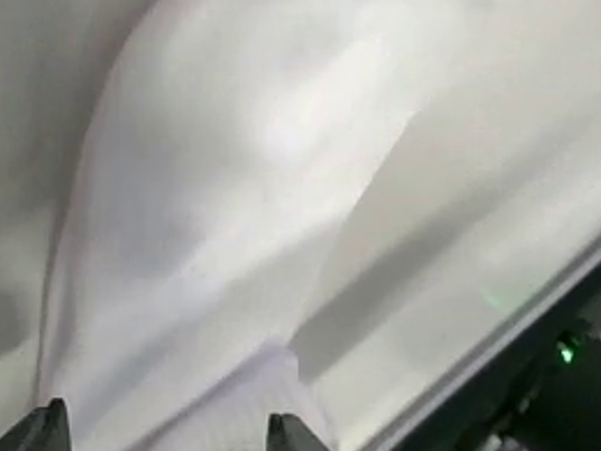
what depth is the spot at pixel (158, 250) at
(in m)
0.159 m
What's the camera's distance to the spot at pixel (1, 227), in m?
0.136 m
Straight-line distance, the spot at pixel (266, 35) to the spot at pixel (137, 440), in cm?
9.2 cm
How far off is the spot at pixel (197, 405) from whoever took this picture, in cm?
20.2 cm
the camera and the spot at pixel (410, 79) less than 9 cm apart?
No
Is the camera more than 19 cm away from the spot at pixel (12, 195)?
No
